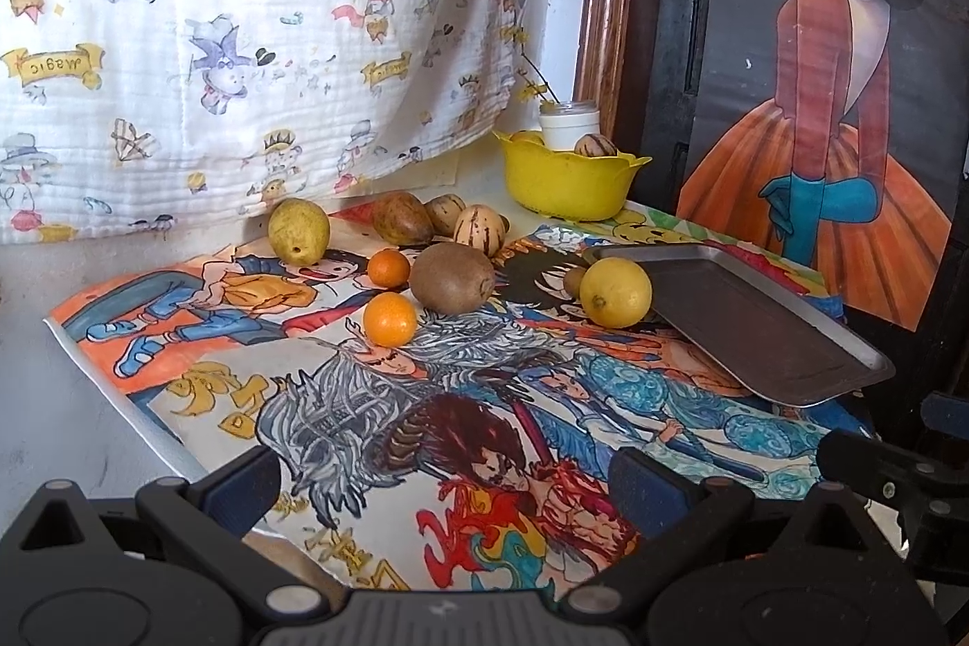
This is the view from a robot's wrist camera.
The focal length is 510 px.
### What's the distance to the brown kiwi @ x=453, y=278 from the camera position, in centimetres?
The depth is 35.3 centimetres.

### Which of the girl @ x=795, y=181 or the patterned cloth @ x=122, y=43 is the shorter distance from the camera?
the patterned cloth

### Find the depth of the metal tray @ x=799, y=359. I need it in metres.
Roughly 0.361 metres from the viewpoint.

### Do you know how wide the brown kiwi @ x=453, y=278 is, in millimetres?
About 59 millimetres across.

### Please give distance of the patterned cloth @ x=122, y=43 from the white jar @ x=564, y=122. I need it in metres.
Close to 0.523 metres.

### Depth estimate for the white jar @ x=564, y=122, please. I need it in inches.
I'd estimate 24.2 inches.

